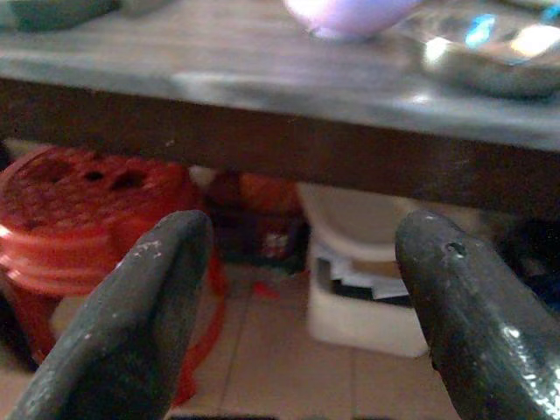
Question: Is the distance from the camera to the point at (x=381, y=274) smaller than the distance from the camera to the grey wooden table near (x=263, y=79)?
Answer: No.

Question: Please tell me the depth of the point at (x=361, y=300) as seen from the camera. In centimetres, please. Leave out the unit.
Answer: 70.8

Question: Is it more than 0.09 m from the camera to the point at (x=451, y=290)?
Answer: No.

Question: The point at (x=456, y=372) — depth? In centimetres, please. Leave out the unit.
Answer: 6.8

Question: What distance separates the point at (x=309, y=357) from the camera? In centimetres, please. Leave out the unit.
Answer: 82.6

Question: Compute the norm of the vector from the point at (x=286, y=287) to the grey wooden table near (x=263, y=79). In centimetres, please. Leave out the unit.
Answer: 77.2

